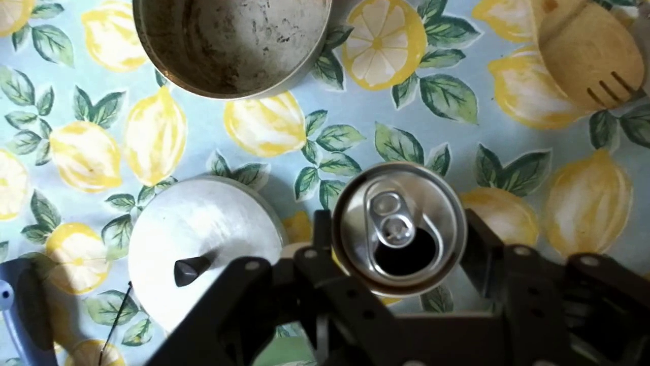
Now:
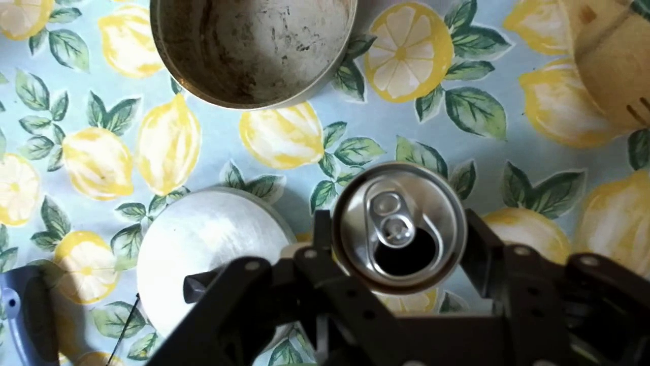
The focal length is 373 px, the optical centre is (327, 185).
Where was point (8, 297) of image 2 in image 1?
[2, 289]
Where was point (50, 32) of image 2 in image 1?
[32, 28]
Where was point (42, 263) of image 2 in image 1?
[34, 256]
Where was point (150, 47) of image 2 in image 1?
[134, 41]
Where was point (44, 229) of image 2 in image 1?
[35, 222]
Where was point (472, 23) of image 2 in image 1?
[443, 13]
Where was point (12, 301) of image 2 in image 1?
[5, 292]
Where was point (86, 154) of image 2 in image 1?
[73, 147]
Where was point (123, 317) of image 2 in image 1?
[116, 305]
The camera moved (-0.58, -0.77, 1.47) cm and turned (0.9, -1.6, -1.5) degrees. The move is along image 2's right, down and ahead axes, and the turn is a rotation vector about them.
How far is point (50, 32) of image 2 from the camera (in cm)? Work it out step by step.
Same point in image 1: (32, 28)
Lens distortion: small
Corrected for the turn = (32, 28) rotated by (-0.9, 1.6, 1.5) degrees = (54, 31)
Parallax in x = 54 − 50 = 4 px, too small to triangulate
Estimated depth ≈ 37.3 cm
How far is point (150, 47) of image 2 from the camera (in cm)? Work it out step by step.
Same point in image 1: (134, 41)
Lens distortion: small
Corrected for the turn = (134, 41) rotated by (-0.9, 1.6, 1.5) degrees = (152, 45)
Parallax in x = 152 − 150 = 2 px, too small to triangulate
Estimated depth ≈ 35.2 cm
